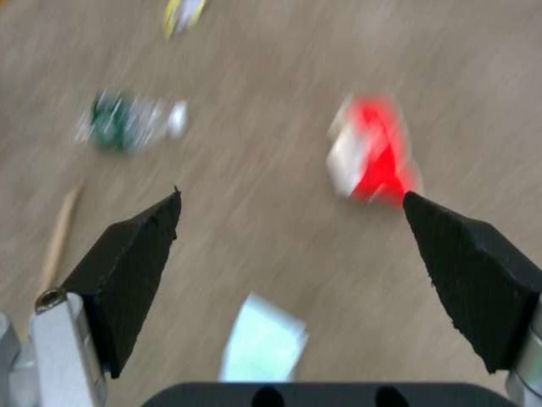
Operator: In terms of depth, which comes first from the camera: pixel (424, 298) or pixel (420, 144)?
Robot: pixel (424, 298)
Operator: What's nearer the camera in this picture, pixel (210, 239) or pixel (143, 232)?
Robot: pixel (143, 232)
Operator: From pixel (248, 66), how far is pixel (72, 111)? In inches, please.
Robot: 14.1 in
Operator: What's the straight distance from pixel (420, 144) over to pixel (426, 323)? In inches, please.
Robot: 8.2 in
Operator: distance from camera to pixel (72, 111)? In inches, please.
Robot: 21.4 in
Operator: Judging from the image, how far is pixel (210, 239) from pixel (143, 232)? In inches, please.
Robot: 13.3 in
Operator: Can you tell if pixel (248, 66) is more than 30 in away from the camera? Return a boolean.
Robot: false
